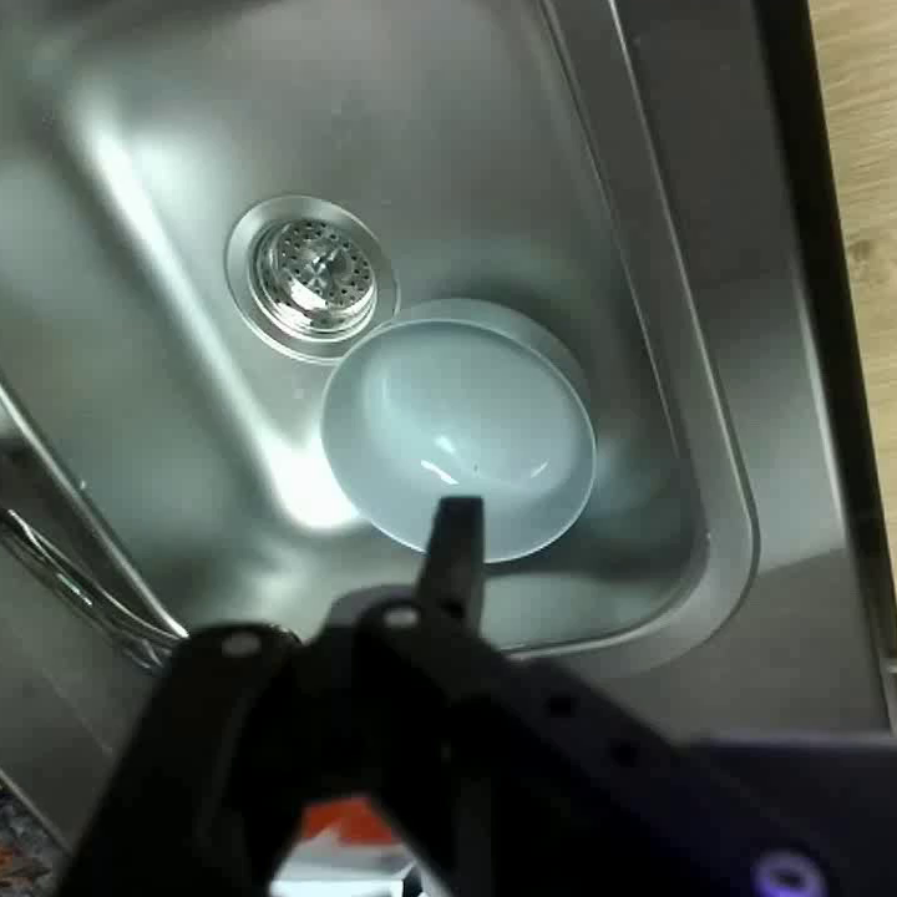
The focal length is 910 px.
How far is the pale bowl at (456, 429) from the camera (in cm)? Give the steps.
True size: about 17.7 cm
Opposite edges: (323, 404), (597, 450)
Apparent size = sqrt((597 - 323)^2 + (450 - 404)^2) = 278 px
Distance from the camera = focal length * true size / apparent size = 910 * 17.7 / 278 = 57.9 cm
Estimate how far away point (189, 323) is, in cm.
60.6
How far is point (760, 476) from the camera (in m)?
0.437
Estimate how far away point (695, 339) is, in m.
0.404
